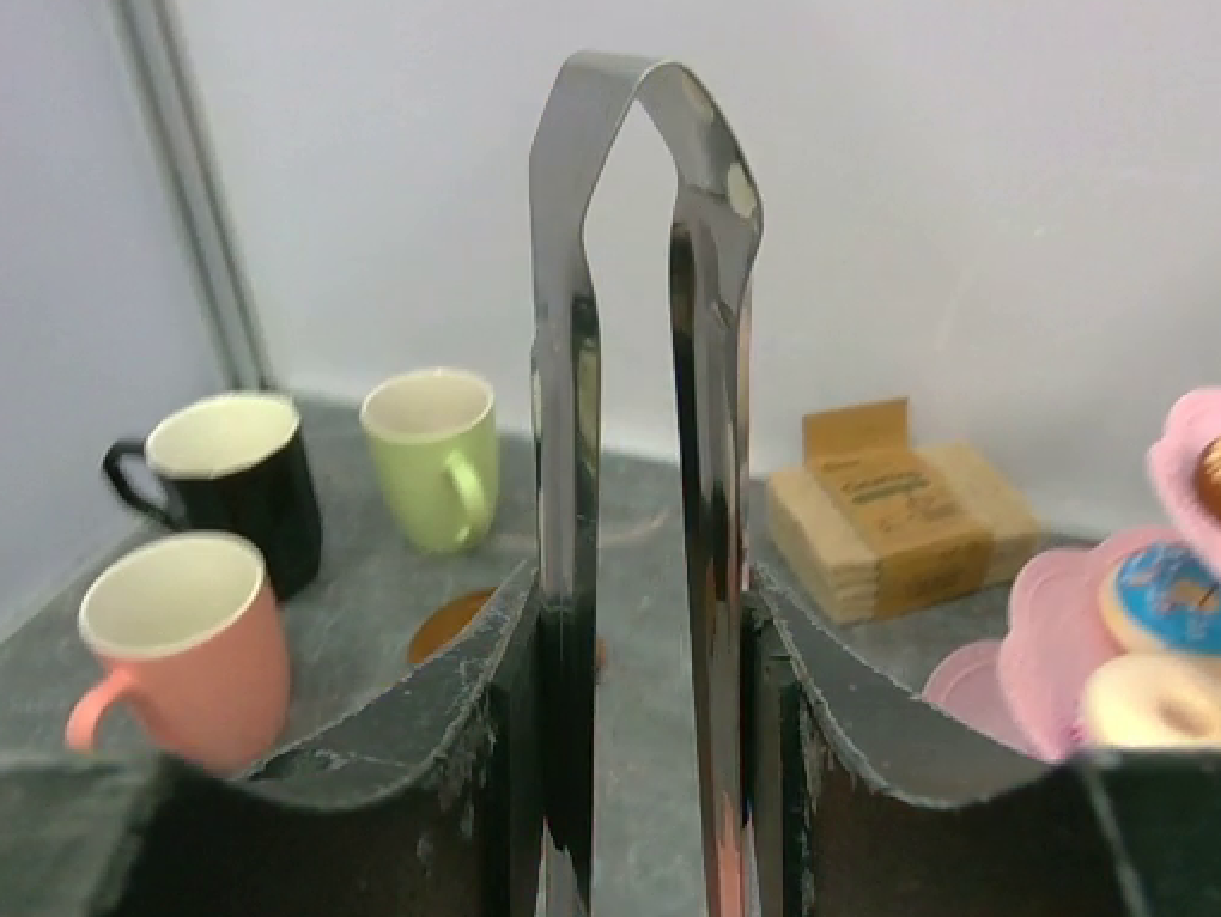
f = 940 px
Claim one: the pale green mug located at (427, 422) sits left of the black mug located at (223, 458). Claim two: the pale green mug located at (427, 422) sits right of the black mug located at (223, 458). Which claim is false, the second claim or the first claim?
the first claim

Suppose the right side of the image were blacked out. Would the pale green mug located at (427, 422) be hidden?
no

